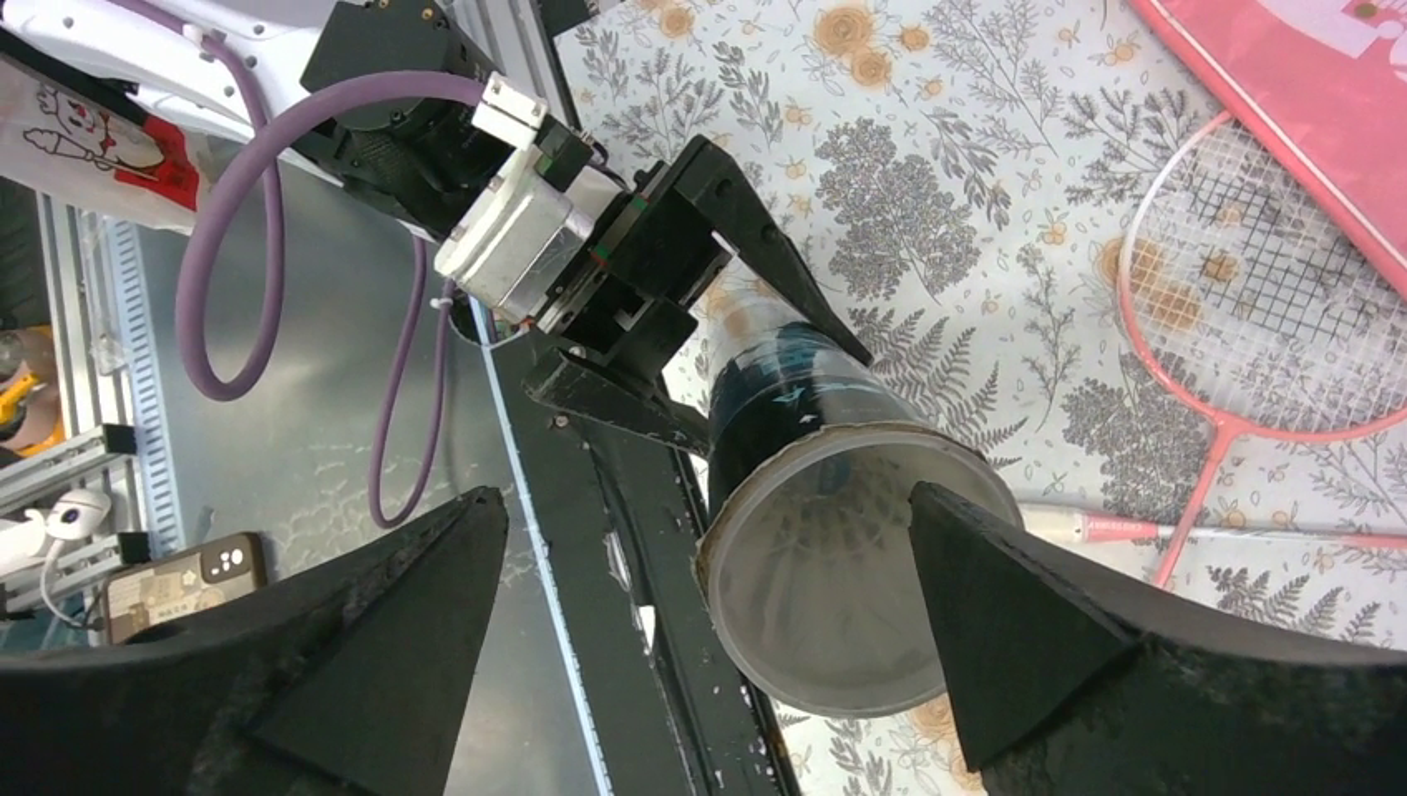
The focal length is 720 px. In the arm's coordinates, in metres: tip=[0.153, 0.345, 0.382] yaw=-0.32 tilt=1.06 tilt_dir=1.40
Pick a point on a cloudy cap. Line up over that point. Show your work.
Cloudy cap: pixel (847, 572)
Where the gripper would land: (847, 515)
Gap right in the image: about 0.025 m
Gap up in the image: about -0.018 m
Image right, in the arm's axes = (cos(yaw), sin(yaw)) = (cos(-0.32), sin(-0.32)) = (0.949, -0.315)
Image up, in the arm's axes = (-sin(yaw), cos(yaw)) = (0.315, 0.949)
Move = gap right * image right + gap up * image up = 0.025 * (0.949, -0.315) + (-0.018) * (0.315, 0.949) = (0.018, -0.025) m
Goal = tip + move = (0.153, 0.345) + (0.018, -0.025) = (0.171, 0.320) m
Length of the move = sqrt(0.018^2 + (-0.025)^2) = 0.031 m
Lined up before moving (within 0.02 m)? 0.031 >= 0.02, so no
